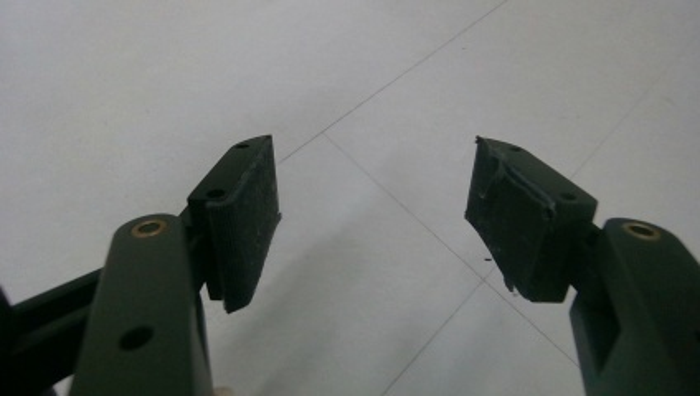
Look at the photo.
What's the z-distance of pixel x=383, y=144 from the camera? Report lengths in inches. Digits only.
6.3

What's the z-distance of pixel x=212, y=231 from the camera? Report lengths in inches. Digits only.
3.1

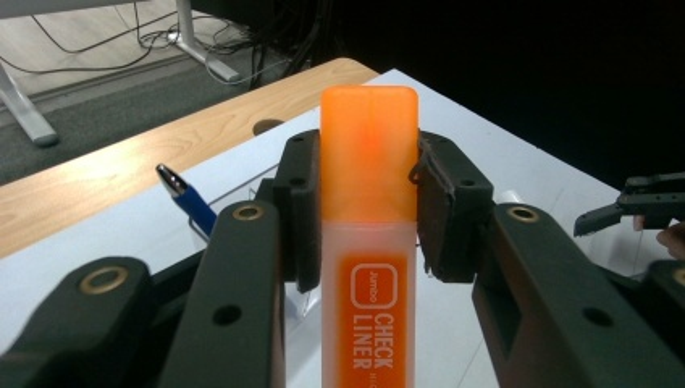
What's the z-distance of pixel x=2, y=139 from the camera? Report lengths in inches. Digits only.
44.0

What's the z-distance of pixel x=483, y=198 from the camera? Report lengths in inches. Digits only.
2.9

